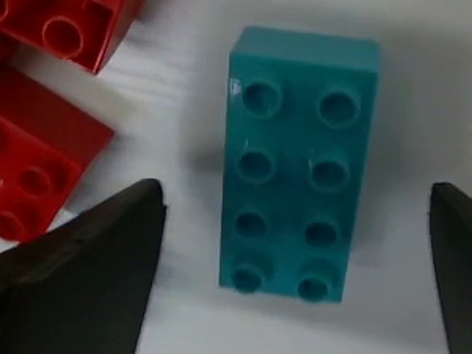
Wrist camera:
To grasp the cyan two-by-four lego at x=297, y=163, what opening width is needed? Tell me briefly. That'd be about 1.2 in.
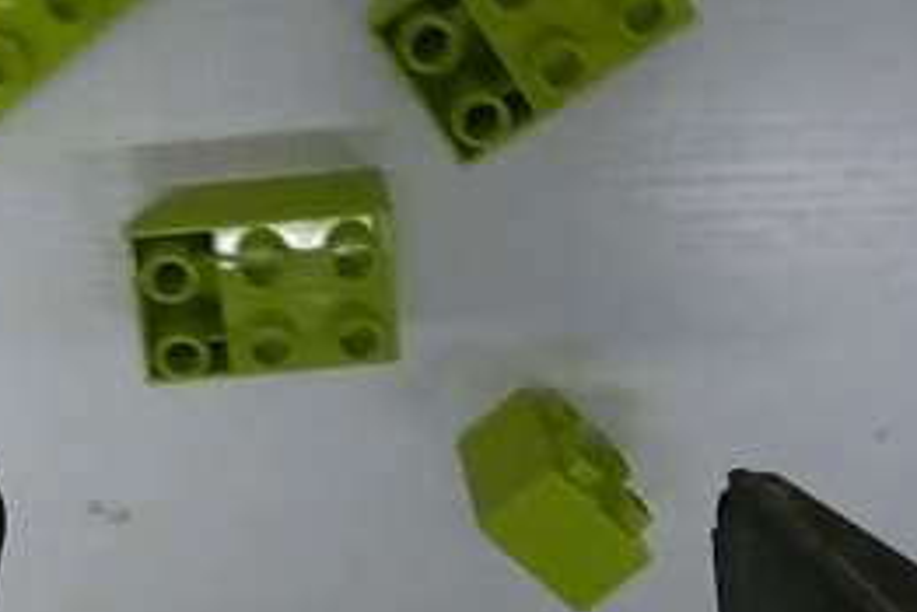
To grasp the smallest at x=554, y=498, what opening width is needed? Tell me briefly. That'd be about 1.7 in.
